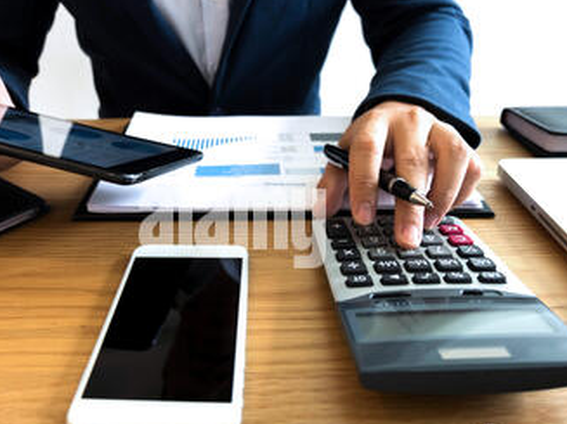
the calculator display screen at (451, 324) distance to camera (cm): 30.0
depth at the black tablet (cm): 41.1
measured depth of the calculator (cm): 30.7
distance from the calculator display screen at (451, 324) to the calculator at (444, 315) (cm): 0.8
